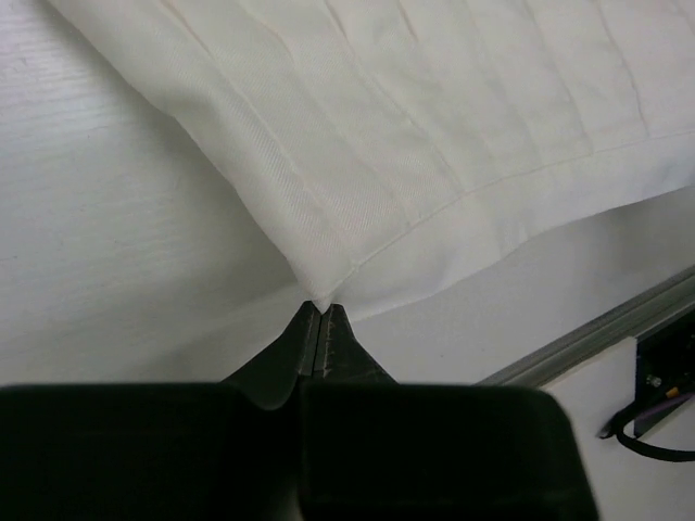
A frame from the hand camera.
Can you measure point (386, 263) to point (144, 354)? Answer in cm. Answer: 12.6
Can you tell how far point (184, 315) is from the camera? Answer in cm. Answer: 21.3
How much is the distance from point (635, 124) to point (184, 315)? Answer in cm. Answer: 29.7
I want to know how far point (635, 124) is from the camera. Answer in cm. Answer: 27.0
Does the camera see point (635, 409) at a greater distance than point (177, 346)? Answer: Yep.
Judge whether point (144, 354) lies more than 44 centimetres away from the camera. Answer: Nope.
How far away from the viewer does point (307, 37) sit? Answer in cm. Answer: 19.8
